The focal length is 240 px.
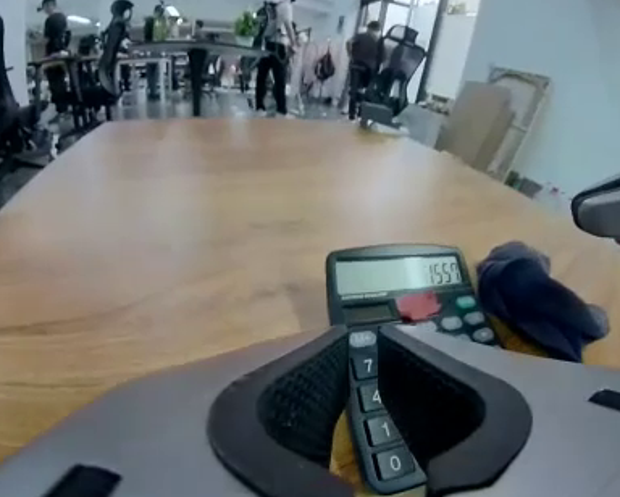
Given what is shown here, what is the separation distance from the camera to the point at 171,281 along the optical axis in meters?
0.21

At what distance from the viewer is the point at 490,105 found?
1.75m

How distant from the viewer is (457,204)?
38.2cm

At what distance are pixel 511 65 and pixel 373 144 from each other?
2.54 meters

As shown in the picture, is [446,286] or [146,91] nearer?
[446,286]

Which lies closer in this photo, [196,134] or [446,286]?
[446,286]

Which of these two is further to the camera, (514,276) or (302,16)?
(302,16)

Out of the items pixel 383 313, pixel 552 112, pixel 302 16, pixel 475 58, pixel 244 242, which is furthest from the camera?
pixel 302 16

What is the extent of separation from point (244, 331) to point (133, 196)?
10.76 inches

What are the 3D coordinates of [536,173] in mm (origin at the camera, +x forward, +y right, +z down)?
(1632, 2155, -652)

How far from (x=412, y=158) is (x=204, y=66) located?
1322mm

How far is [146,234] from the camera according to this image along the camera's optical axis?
0.26 m

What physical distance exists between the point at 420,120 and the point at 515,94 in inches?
42.00

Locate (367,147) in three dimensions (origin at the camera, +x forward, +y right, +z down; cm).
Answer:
(61.6, 15.3, -27.7)

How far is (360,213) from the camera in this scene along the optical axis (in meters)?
0.33

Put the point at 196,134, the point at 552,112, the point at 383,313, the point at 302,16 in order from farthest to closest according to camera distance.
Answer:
the point at 302,16 → the point at 552,112 → the point at 196,134 → the point at 383,313

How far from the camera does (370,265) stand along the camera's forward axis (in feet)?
0.54

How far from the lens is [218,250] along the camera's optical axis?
250 millimetres

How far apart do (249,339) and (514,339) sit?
218mm

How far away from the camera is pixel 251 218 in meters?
0.30

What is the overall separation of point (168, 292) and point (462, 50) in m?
3.91

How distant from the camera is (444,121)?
7.450ft

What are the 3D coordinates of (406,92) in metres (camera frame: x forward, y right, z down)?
(1.903, 0.886, -1.493)
